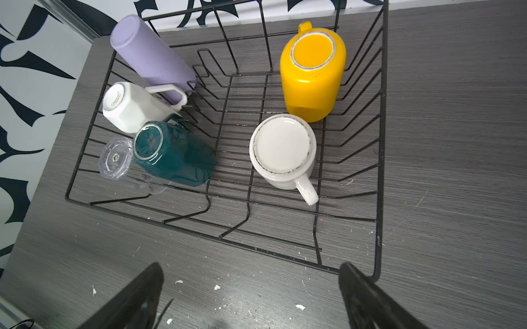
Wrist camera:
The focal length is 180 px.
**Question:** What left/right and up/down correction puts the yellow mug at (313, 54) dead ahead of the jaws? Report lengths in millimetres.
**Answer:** 70 right, then 101 up

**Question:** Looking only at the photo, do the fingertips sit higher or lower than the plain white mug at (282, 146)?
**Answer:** lower

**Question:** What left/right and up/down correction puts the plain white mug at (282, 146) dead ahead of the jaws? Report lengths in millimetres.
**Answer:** 33 right, then 8 up

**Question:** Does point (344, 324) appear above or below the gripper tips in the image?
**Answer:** below

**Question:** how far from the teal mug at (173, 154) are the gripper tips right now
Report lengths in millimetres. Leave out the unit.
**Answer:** 188

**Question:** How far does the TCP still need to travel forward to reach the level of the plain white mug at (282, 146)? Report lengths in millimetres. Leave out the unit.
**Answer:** 145

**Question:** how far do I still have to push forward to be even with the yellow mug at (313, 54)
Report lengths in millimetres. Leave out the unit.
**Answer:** 191

